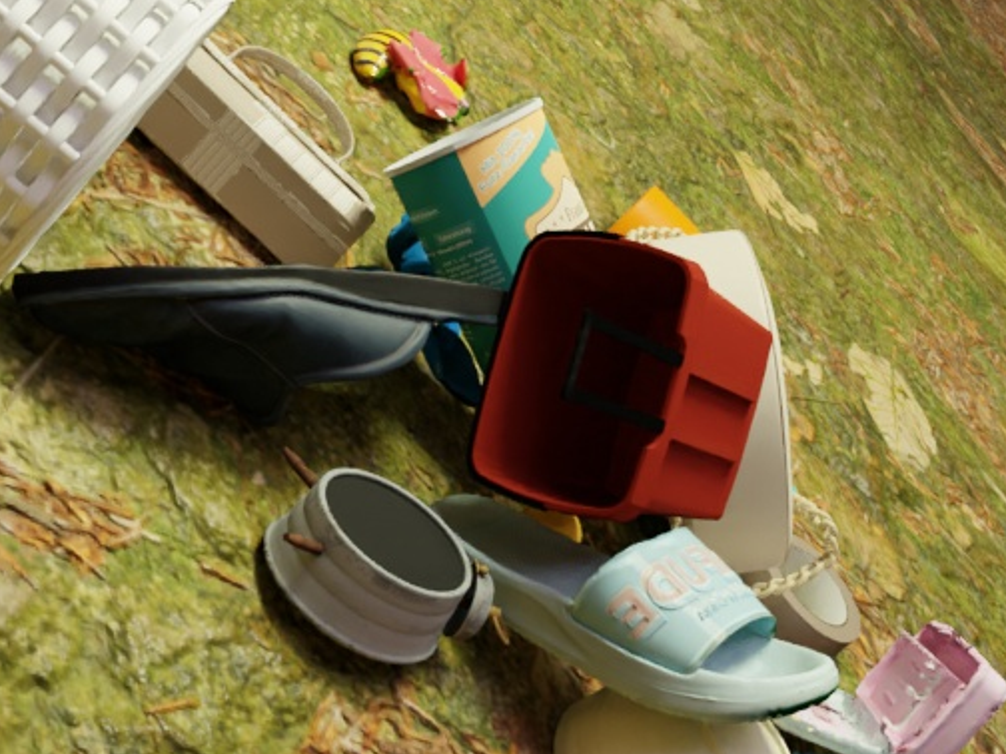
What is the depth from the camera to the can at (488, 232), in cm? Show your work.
Edge pixels: (393, 163), (488, 364)
Physical span across the view ≈ 12.9 cm
Span in pixels = √((488 - 393)² + (364 - 163)²) = 222 px
Focal length ≈ 1830 px
Depth = focal length · physical span / span in pixels = 1830 · 12.9 / 222 = 106.3 cm
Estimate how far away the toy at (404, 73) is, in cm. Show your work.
Edge pixels: (358, 40), (468, 110)
Physical span across the view ≈ 9.6 cm
Span in pixels = √((468 - 358)² + (110 - 40)²) = 130 px
Depth = focal length · physical span / span in pixels = 1830 · 9.6 / 130 = 135.1 cm
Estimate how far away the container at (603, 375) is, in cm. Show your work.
Edge pixels: (658, 248), (582, 515)
Physical span across the view ≈ 14.3 cm
Span in pixels = √((658 - 582)² + (515 - 248)²) = 278 px
Depth = focal length · physical span / span in pixels = 1830 · 14.3 / 278 = 94.1 cm
